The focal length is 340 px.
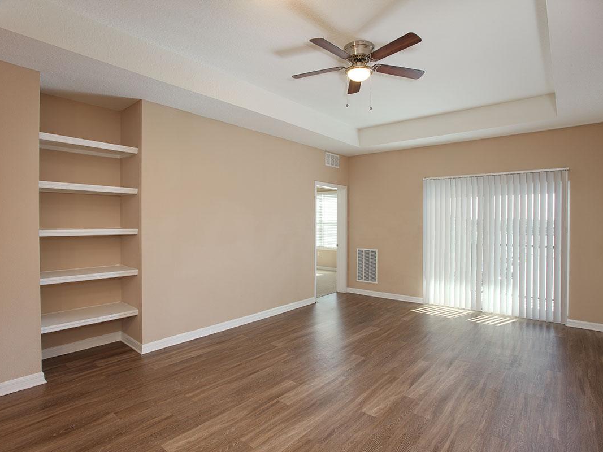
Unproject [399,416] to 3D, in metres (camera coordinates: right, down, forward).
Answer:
(0.71, 1.39, 2.46)

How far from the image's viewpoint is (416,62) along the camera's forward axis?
3.33 metres

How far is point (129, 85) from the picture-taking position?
3.15 metres

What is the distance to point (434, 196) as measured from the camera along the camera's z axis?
18.7 feet

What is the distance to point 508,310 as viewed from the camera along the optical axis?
199 inches

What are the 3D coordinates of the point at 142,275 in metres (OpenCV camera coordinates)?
(-1.69, 0.52, 3.53)

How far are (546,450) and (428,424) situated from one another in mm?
690

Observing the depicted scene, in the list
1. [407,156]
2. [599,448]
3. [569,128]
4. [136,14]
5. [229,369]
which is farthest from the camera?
[407,156]

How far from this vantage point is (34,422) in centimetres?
233

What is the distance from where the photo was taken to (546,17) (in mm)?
2462

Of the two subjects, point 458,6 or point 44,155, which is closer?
point 458,6

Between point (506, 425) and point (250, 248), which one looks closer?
point (506, 425)

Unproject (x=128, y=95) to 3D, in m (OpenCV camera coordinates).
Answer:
(-1.78, -1.33, 3.40)

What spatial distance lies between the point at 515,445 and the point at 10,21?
4.35 m

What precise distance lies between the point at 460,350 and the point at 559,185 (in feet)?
9.10

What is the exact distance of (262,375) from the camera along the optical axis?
3092mm

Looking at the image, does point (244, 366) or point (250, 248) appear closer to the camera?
point (244, 366)

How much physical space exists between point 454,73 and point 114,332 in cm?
476

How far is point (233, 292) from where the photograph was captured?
4481mm

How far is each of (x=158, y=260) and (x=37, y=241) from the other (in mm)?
1102

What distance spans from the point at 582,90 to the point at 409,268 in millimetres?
3451

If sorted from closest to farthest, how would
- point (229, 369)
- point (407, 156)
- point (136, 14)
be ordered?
point (136, 14), point (229, 369), point (407, 156)

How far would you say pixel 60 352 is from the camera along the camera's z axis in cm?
347
